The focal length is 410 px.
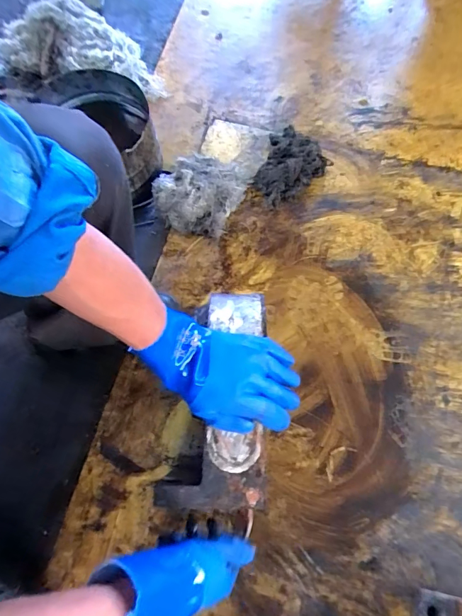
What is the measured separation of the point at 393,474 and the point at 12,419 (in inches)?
27.02

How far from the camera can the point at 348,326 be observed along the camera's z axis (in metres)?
0.810

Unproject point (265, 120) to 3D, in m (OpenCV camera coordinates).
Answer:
(0.083, -0.451, 0.987)

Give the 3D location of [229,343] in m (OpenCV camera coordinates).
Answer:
(-0.002, 0.045, 0.522)

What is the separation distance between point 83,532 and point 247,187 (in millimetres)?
732

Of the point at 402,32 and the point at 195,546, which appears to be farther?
the point at 402,32

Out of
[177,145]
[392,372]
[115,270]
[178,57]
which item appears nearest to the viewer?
[115,270]

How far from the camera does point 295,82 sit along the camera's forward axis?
101.4 centimetres

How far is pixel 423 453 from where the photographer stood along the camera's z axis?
2.385ft

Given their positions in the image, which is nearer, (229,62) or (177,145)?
(177,145)

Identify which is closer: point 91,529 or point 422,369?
point 91,529

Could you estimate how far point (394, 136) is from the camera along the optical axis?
3.165ft

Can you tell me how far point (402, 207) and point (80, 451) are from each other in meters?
0.825

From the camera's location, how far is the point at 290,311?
0.824 m

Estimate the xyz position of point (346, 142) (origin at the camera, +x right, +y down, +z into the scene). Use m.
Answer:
(0.269, -0.386, 0.958)

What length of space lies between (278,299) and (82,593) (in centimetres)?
57.4

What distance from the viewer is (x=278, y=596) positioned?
65.2 centimetres

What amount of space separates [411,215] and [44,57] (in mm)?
956

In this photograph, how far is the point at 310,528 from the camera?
686mm

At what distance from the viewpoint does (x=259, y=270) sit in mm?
852

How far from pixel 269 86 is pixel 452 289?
651mm

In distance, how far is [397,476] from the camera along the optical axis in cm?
71.5

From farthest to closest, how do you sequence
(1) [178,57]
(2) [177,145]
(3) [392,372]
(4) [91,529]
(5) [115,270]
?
(1) [178,57], (2) [177,145], (3) [392,372], (4) [91,529], (5) [115,270]
